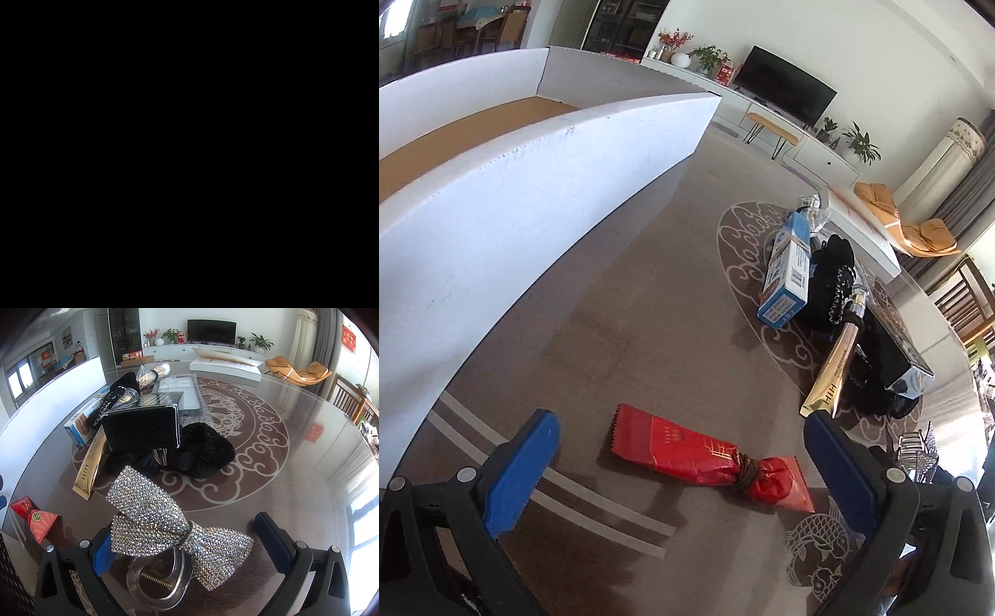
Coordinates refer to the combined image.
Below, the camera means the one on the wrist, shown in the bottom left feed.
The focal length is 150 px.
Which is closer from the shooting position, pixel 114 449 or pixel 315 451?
pixel 114 449

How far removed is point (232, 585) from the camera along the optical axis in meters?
0.08

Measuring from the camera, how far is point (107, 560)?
0.07 metres

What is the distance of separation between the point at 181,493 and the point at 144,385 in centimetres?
24.5

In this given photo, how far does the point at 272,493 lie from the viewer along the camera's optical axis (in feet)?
0.41

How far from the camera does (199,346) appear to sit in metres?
1.90

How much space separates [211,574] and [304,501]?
4.91 inches

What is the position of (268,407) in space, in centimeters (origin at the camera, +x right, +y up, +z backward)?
(14.4, 12.0, -22.9)

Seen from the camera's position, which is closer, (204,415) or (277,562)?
(277,562)

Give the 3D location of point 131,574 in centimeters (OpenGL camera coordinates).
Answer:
(-4.6, -7.9, -8.4)

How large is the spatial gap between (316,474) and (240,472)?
0.375ft

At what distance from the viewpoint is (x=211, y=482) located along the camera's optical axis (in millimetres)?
135

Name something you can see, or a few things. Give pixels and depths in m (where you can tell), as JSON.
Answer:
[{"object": "rhinestone bow hair clip", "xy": [165, 516], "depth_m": 0.066}, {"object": "flat white box", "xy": [225, 367], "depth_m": 0.323}, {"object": "black case", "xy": [142, 428], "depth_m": 0.094}, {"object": "clear packet", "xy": [180, 386]}, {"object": "gold tube", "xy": [91, 464], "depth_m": 0.127}]

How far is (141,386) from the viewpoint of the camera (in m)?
0.24

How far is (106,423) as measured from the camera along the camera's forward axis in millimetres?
89

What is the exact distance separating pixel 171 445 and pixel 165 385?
8.41 inches

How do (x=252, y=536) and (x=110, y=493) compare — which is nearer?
(x=110, y=493)

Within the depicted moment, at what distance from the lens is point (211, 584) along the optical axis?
62 mm
